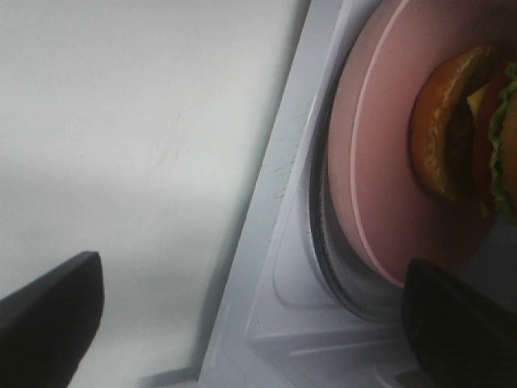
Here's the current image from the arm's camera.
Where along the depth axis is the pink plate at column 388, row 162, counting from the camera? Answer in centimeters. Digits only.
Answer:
26.1
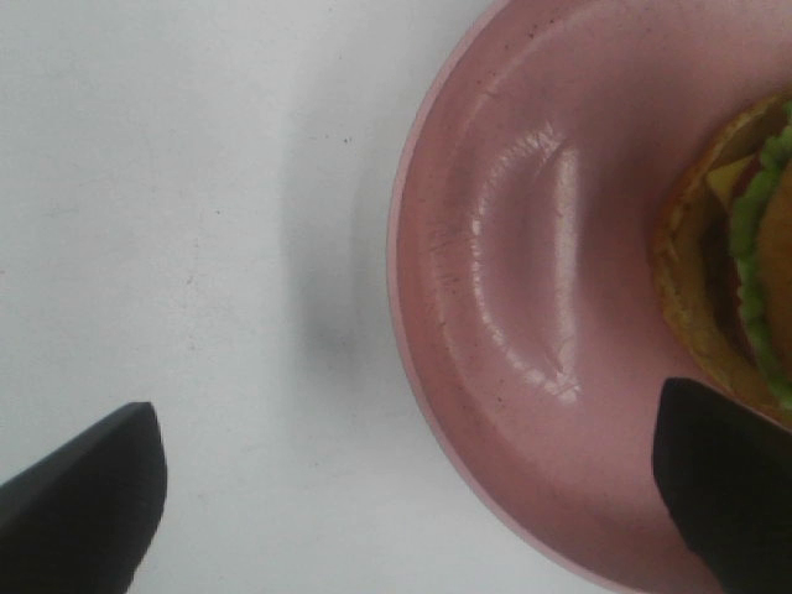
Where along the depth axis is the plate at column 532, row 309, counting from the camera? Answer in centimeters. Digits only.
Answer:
20.4
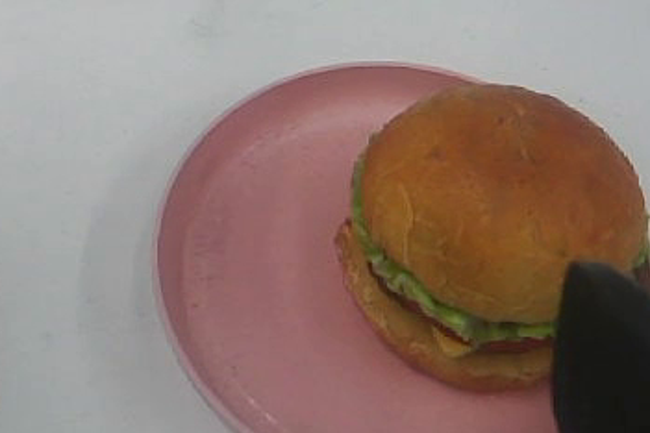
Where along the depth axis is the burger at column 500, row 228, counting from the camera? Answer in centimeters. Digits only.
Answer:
30.9
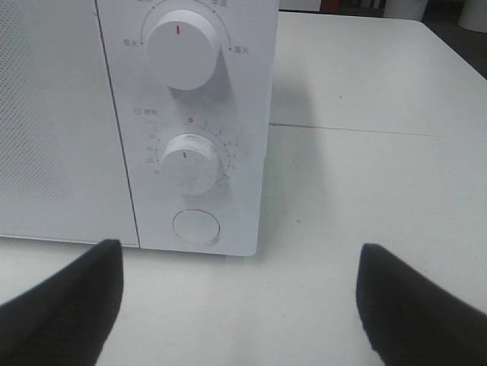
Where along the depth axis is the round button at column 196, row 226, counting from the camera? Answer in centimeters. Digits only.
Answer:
28.3
